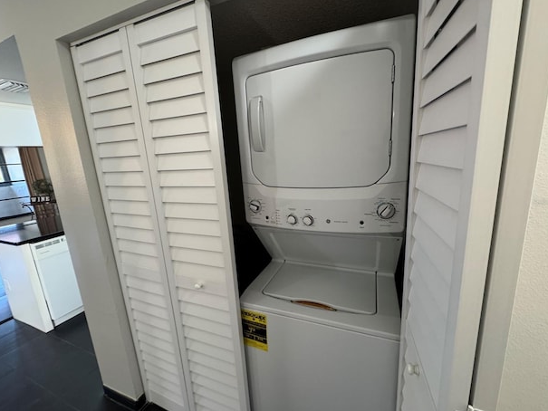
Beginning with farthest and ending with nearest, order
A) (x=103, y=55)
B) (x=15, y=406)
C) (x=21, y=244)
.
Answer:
(x=21, y=244)
(x=15, y=406)
(x=103, y=55)

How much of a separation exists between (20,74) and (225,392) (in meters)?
3.81

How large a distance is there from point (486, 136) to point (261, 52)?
91 cm

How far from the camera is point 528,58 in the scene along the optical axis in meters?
0.33

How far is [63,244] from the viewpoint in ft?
8.00

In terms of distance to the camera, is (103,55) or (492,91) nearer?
(492,91)

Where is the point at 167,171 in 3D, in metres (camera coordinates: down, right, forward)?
(-0.15, -0.48, 1.08)

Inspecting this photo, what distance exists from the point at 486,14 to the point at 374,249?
951 millimetres

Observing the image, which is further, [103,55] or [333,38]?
[103,55]

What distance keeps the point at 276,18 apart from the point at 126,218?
4.31 feet

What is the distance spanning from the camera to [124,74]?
41.2 inches

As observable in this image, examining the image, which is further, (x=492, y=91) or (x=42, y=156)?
(x=42, y=156)

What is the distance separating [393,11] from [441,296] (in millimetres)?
1410

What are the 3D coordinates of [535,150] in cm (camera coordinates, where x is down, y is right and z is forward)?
(-8, 39, 35)

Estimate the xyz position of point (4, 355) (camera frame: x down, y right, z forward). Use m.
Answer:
(1.29, -2.33, 2.13)

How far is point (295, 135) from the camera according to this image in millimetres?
1010

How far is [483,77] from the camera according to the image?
35 centimetres

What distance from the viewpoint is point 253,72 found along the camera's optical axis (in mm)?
1027

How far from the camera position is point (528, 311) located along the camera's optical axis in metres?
0.51

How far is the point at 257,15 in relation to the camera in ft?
4.01

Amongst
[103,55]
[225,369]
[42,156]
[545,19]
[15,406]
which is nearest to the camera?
[545,19]

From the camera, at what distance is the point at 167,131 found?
1.02 metres

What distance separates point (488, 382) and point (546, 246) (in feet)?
0.94
